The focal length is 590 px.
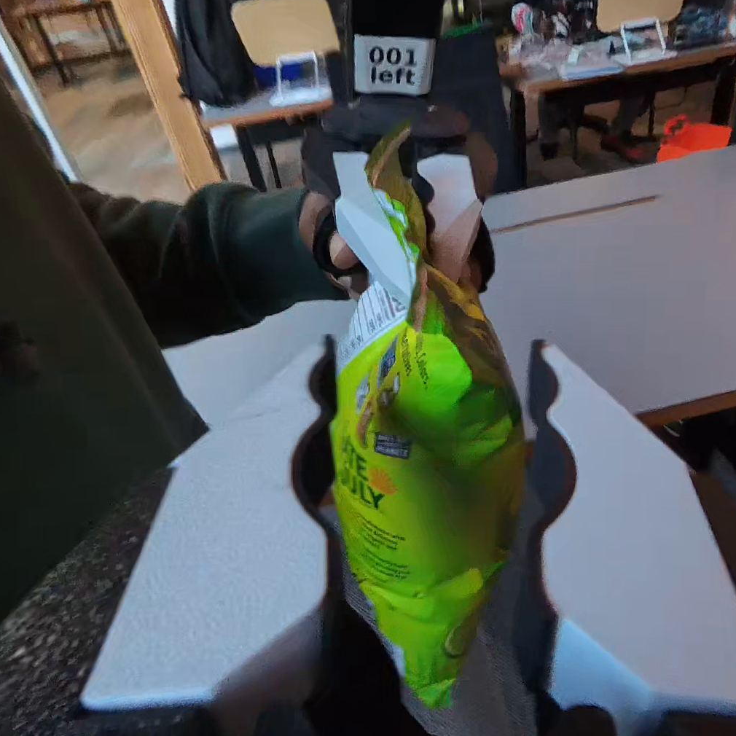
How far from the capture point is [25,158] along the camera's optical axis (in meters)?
0.276

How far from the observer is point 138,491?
0.093m

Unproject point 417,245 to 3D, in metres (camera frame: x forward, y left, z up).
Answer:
(0.174, -0.016, 0.035)

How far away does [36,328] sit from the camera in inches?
9.67

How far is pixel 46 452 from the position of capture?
233 millimetres

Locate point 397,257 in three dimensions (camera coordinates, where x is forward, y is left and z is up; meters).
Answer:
(0.205, -0.012, 0.037)

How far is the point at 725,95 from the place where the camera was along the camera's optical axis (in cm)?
271.8

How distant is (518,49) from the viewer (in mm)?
2532

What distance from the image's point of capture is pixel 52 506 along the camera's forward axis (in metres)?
0.230

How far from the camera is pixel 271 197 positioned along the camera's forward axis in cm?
41.3

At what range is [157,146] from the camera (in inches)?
197.17

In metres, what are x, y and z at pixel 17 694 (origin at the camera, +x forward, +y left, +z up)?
(0.065, 0.036, -0.035)
